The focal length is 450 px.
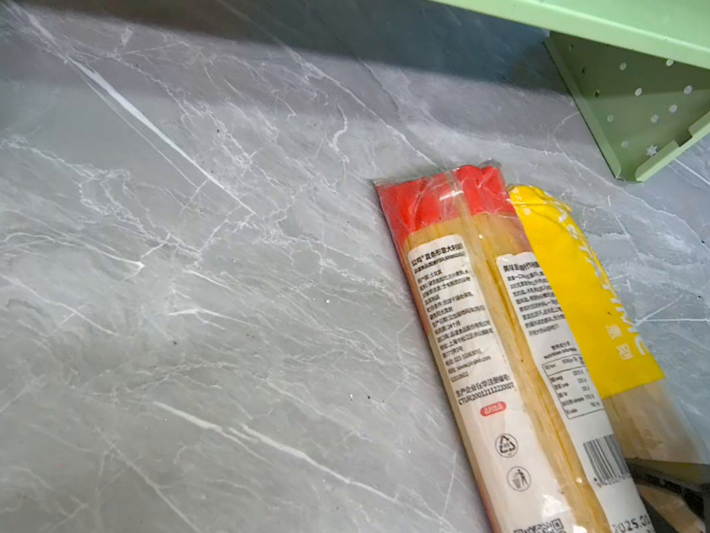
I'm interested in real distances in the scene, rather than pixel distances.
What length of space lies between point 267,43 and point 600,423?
316 mm

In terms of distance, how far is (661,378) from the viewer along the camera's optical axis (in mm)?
284

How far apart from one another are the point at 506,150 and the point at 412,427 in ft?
0.823

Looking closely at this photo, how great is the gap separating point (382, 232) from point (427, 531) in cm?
16.7

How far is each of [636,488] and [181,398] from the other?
0.767 feet

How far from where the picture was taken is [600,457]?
23.2 centimetres

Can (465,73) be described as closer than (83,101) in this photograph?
No

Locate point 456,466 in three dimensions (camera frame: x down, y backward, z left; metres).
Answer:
(0.103, -0.242, -0.055)

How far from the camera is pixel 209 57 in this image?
0.311 meters

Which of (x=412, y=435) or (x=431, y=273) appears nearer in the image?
(x=412, y=435)

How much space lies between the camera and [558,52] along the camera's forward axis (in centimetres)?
50.6

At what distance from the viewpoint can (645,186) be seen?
0.461 m

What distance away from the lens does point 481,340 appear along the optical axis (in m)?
0.253

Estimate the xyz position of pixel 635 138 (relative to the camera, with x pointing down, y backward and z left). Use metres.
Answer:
(-0.107, -0.438, -0.257)

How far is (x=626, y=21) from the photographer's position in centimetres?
26.9

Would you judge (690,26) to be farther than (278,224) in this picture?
Yes

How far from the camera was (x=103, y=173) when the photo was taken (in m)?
0.241

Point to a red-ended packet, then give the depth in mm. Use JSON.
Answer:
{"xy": [463, 331], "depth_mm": 258}
